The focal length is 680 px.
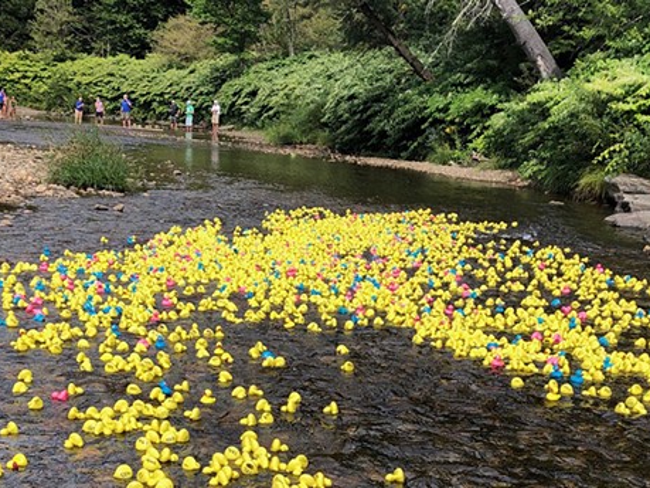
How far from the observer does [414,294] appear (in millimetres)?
7976

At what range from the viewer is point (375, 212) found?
14097 mm

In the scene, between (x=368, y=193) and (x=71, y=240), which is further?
(x=368, y=193)

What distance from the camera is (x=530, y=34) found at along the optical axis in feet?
73.0

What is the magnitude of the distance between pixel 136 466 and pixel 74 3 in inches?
2735

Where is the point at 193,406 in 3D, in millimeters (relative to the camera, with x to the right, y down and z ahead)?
(-930, 1148, 4848)

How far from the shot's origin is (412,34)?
28.2 m

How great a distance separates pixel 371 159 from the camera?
27.5m

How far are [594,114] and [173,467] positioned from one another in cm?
1544

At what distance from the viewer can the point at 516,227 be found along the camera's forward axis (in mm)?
12703

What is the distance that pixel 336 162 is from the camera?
85.1 ft

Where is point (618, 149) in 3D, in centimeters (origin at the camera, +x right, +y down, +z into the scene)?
(689, -221, 1574)

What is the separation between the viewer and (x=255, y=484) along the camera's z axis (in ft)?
12.6

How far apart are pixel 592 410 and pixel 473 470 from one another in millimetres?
1399

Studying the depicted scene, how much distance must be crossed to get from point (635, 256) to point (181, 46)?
47.4m

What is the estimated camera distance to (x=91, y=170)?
14.2 m

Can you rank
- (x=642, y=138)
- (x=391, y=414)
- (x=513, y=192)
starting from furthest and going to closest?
(x=513, y=192), (x=642, y=138), (x=391, y=414)

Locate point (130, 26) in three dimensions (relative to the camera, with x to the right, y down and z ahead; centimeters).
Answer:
(-1727, -1938, 6126)

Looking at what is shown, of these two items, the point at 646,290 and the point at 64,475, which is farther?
the point at 646,290

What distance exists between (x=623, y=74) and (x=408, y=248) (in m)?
9.89

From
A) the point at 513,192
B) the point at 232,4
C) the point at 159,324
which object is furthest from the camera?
the point at 232,4

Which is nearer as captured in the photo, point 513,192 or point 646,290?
point 646,290

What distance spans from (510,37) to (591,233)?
14450 millimetres
